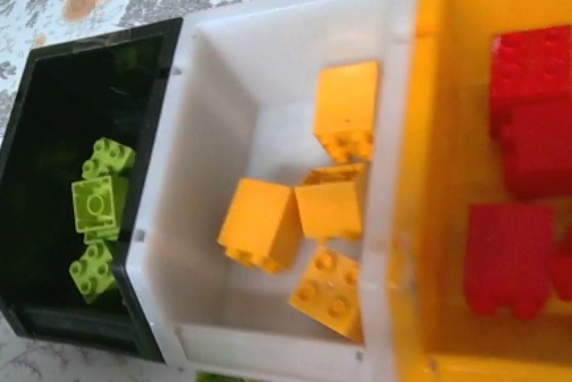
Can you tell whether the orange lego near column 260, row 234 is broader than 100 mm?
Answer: no
